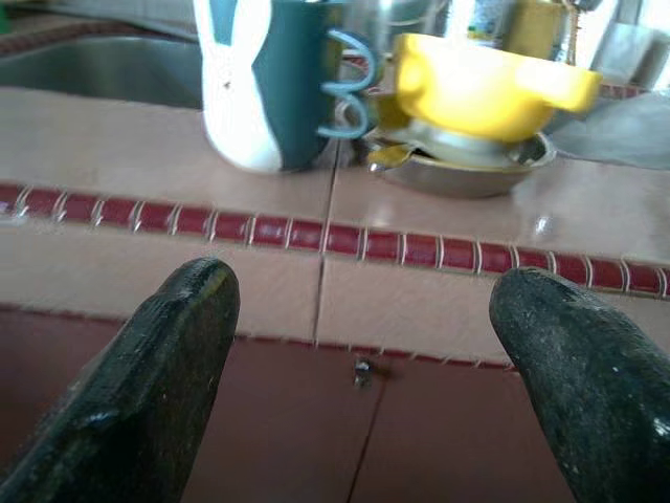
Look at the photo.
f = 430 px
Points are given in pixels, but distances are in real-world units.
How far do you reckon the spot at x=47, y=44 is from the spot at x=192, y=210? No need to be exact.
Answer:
About 47 cm.
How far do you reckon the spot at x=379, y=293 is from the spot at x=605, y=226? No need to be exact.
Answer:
About 15 cm.
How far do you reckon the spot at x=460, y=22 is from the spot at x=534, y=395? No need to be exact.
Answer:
About 62 cm.
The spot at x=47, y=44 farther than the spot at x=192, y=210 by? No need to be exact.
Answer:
About 29 cm.
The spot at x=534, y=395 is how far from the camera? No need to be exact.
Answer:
About 8 cm.
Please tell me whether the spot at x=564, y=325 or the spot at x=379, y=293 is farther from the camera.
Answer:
The spot at x=379, y=293.
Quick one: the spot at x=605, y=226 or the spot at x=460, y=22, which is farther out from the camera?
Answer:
The spot at x=460, y=22.
